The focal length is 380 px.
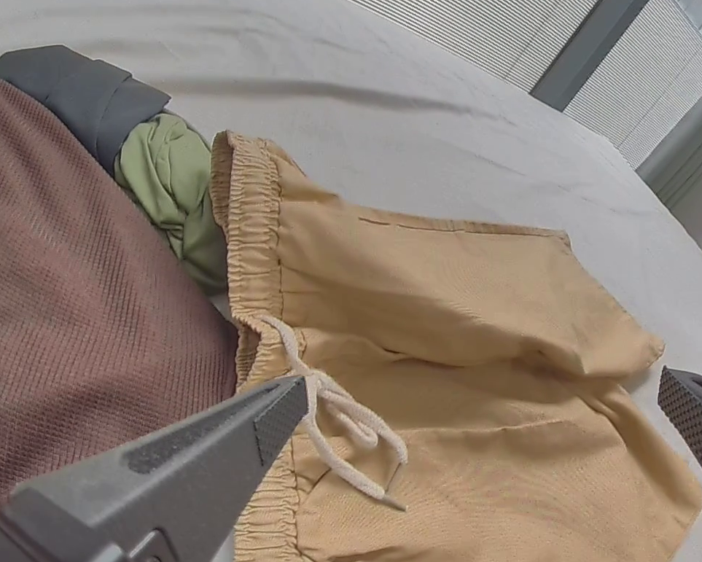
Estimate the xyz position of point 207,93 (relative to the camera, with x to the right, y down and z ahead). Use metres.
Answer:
(-0.160, -0.183, 0.368)

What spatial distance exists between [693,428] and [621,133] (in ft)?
5.987

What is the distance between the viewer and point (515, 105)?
92.2 cm

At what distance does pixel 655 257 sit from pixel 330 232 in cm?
76.7

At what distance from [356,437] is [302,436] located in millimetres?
29

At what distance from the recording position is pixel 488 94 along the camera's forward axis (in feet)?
2.799

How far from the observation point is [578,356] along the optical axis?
0.900ft

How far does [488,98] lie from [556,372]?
764 millimetres

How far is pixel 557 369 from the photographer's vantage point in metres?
0.294

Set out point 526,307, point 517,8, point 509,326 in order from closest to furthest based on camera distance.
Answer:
point 509,326, point 526,307, point 517,8

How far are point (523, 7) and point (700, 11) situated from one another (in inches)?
33.11

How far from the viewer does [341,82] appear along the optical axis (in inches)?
19.98

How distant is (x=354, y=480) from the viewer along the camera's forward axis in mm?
206

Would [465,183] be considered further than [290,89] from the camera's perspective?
Yes

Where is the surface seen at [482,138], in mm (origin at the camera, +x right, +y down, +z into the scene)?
(229, -252, 612)

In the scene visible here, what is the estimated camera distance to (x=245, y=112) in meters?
0.379

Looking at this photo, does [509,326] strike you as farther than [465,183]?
No

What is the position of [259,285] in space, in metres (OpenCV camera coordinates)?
(-0.051, 0.003, 0.222)

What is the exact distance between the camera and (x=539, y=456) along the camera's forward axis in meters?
0.251

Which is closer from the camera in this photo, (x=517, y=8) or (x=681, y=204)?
(x=517, y=8)

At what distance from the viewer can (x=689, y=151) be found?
1.264 metres

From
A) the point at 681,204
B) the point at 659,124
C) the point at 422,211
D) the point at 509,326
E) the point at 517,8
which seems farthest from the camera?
the point at 681,204

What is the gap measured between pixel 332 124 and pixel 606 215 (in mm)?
598
